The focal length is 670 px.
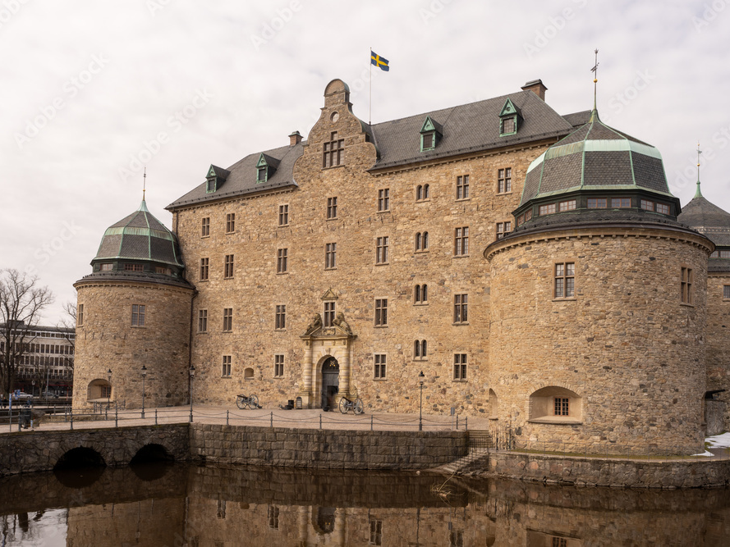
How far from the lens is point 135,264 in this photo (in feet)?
126

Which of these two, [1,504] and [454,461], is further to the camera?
[454,461]

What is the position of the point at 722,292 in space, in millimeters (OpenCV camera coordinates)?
(18853, 993, 34689)

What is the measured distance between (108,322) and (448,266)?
19297mm

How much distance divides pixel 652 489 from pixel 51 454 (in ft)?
65.2

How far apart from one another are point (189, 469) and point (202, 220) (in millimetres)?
19061

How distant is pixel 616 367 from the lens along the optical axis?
21317 mm

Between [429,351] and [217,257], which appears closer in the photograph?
[429,351]

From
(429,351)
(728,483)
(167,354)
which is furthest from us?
(167,354)

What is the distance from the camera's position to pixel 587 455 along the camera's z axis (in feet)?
68.8

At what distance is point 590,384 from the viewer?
21.4 m

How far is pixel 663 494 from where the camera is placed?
19.3m

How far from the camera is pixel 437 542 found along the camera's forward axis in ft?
50.0

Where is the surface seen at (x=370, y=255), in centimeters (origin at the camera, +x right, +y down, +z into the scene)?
(29, -90, 3316)

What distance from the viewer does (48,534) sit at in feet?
52.8

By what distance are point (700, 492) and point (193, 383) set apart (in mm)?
27527

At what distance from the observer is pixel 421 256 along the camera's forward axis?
103ft

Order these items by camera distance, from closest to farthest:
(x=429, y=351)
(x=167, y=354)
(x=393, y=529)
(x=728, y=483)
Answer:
(x=393, y=529) → (x=728, y=483) → (x=429, y=351) → (x=167, y=354)

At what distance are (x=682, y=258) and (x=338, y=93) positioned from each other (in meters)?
20.1

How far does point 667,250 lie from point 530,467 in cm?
850

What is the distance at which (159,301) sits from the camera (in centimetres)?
3803

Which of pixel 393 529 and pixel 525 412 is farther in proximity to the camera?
pixel 525 412

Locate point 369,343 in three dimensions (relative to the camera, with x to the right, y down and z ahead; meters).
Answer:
(0.24, 3.39, 32.41)
